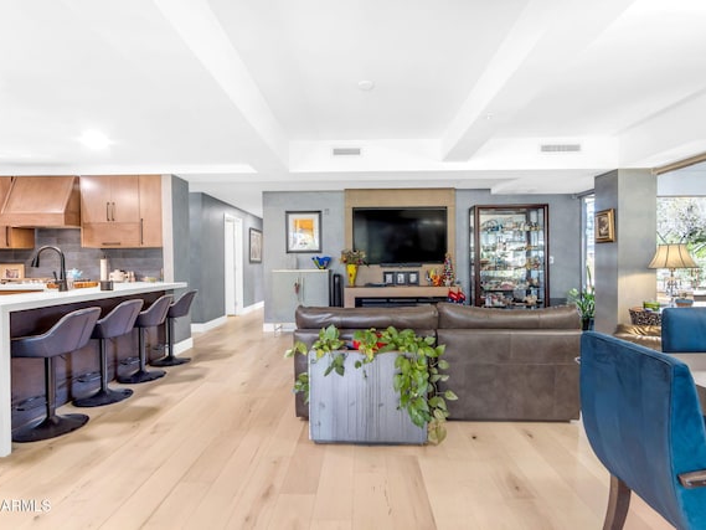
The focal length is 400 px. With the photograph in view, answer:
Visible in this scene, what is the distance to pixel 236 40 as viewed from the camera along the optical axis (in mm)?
2509

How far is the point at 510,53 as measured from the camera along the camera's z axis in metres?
2.45

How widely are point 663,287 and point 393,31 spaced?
5972 mm

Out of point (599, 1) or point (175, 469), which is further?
point (175, 469)

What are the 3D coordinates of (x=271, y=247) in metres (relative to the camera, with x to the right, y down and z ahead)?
(-1.35, -0.28, 6.52)

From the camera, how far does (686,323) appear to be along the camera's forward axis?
1909 millimetres

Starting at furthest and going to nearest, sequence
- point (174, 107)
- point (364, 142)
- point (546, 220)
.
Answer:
point (546, 220), point (364, 142), point (174, 107)

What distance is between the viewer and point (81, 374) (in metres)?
3.37

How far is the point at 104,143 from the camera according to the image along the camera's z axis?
13.6ft

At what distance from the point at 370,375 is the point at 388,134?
119 inches

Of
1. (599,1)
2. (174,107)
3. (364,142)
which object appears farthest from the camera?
(364,142)

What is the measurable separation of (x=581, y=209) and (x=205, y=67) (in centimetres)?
624

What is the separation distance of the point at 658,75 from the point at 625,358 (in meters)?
2.98

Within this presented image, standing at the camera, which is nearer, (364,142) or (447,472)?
(447,472)

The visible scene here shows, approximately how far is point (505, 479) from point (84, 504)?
6.82ft

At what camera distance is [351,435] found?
7.94 ft

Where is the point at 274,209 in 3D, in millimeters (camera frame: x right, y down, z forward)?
(-1283, -917, 6515)

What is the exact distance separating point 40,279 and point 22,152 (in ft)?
5.91

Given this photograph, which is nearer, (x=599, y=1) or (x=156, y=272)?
(x=599, y=1)

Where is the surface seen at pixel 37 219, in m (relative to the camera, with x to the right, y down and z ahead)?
(-3.89, -0.57, 4.93)

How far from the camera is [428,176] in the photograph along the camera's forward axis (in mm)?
5049

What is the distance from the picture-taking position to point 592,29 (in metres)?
1.97

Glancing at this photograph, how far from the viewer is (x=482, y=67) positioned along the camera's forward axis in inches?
114
